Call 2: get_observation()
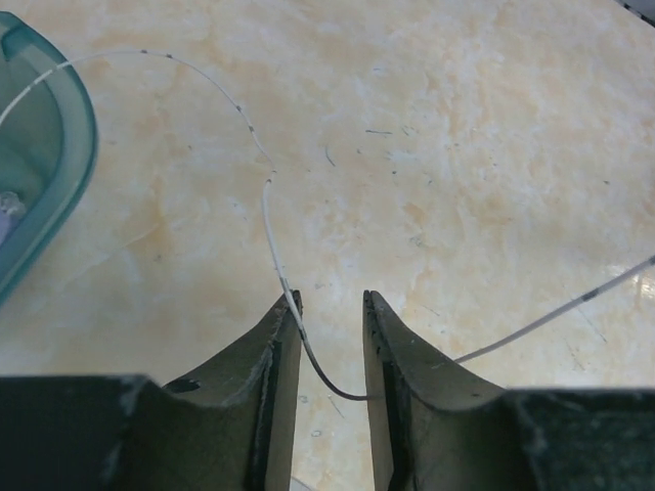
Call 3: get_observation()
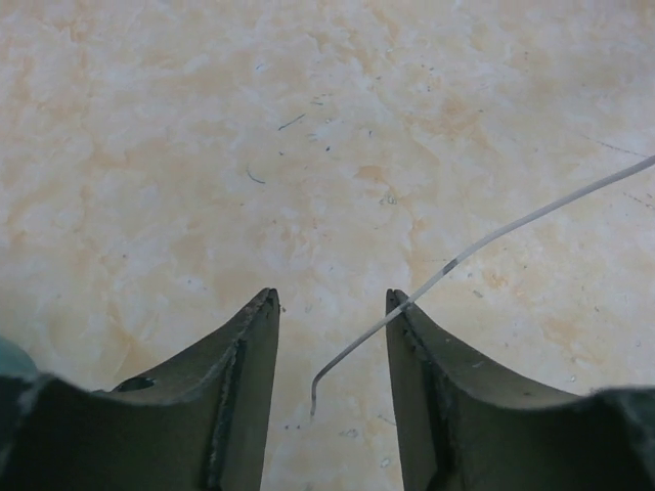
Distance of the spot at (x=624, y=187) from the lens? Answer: Its depth is about 297 mm.
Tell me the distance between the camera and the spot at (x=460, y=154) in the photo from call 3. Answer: I'd say 320 mm.
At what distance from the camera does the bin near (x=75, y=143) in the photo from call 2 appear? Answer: That's 220 mm.
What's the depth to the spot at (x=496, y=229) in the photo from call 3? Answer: Roughly 296 mm from the viewpoint.
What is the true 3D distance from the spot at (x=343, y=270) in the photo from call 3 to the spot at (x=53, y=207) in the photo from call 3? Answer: Best guess: 230 mm.
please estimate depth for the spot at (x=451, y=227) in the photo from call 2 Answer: About 380 mm from the camera.
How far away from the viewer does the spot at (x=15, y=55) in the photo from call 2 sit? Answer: About 228 mm from the camera.
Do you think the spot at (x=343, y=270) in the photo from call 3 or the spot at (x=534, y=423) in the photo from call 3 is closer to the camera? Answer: The spot at (x=534, y=423) in the photo from call 3 is in front.
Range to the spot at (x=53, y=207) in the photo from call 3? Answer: Around 338 mm.
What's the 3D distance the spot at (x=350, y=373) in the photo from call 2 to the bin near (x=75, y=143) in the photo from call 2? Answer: That's roughly 223 mm.
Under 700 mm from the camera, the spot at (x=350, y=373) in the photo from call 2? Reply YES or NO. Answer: YES
